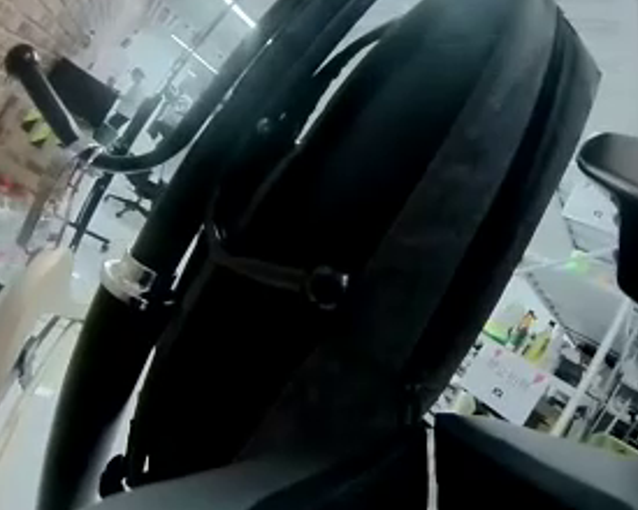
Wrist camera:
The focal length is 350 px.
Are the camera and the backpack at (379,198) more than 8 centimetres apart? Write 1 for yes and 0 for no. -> 1
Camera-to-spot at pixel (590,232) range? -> about 121.0 centimetres
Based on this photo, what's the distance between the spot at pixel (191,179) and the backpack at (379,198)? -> about 11.8 centimetres
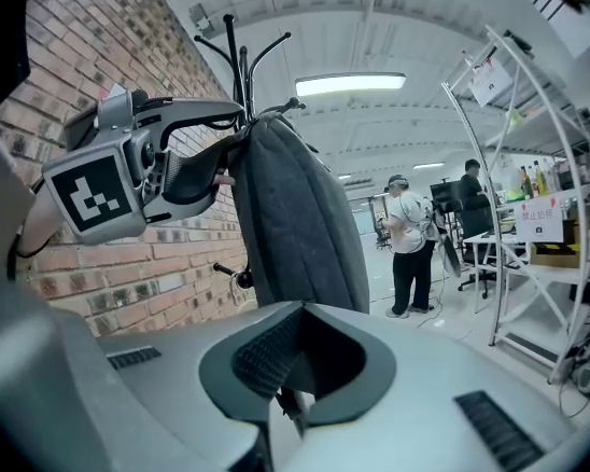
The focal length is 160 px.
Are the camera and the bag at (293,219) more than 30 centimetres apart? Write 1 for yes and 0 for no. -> 0
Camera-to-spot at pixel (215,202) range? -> about 91.4 centimetres
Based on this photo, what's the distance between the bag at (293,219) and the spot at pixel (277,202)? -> about 2.3 centimetres
